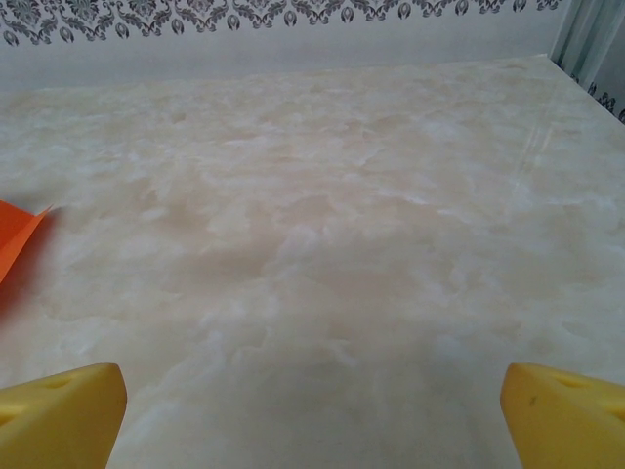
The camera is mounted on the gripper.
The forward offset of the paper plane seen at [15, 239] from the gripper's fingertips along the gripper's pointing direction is 15.0 centimetres.
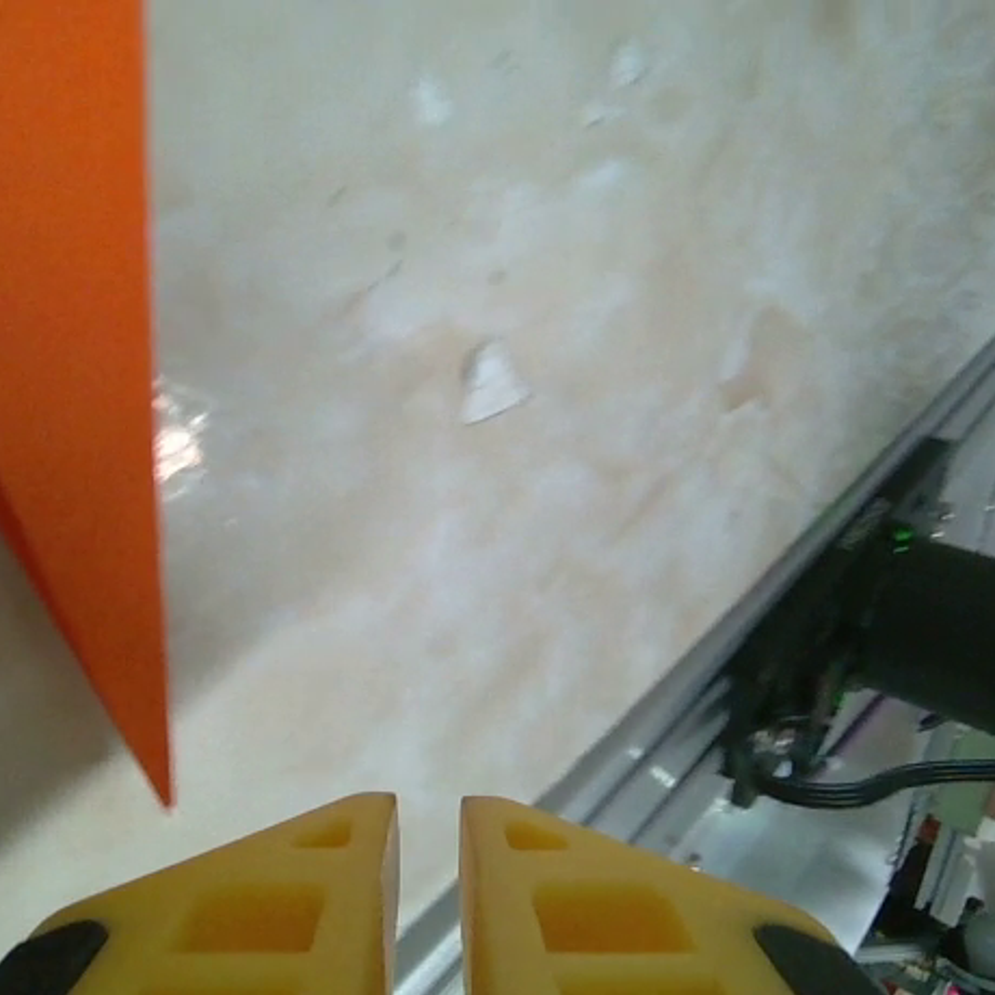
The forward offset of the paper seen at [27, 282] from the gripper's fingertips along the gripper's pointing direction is 0.8 centimetres.
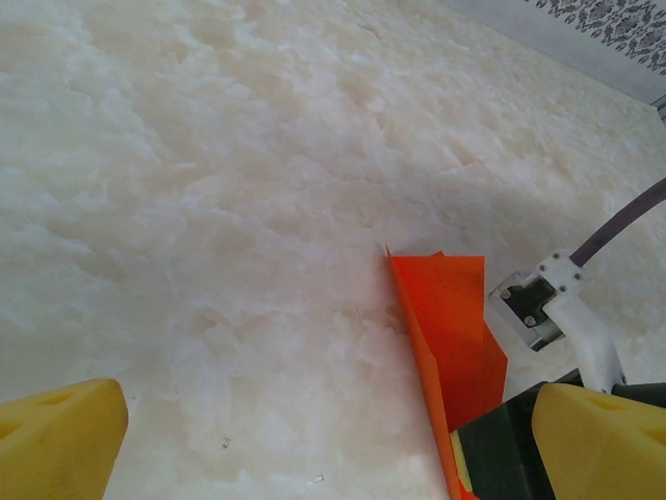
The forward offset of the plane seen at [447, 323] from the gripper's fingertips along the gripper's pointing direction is 17.5 centimetres.
